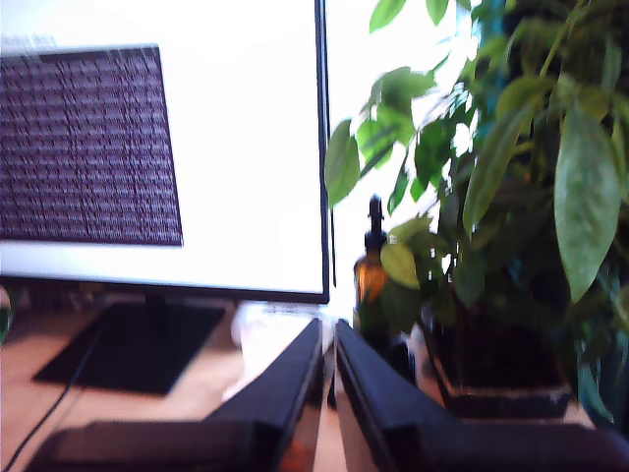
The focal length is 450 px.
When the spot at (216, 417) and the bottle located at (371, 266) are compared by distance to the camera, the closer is the spot at (216, 417).
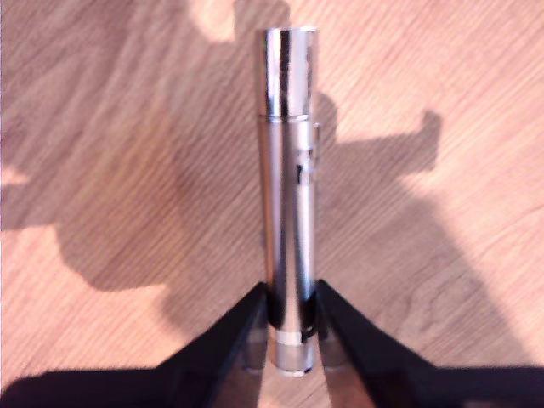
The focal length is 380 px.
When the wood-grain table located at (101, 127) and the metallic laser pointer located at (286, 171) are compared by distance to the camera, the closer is the metallic laser pointer.
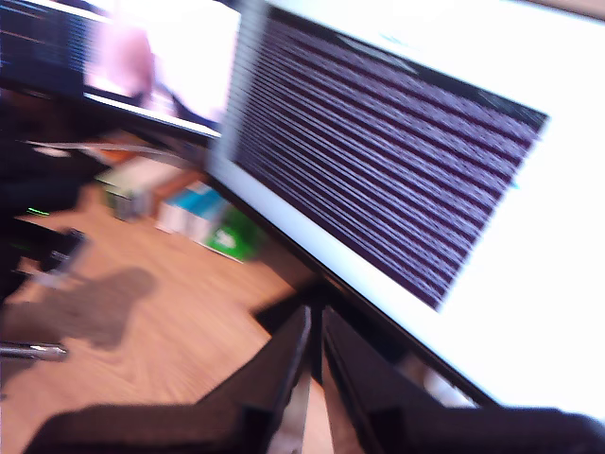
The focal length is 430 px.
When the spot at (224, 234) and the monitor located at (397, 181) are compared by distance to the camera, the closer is the monitor located at (397, 181).
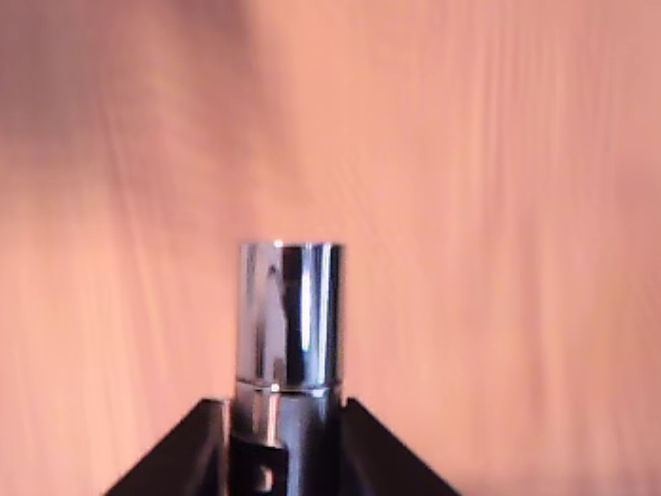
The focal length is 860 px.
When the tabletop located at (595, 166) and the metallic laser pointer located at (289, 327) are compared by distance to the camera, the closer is the metallic laser pointer.
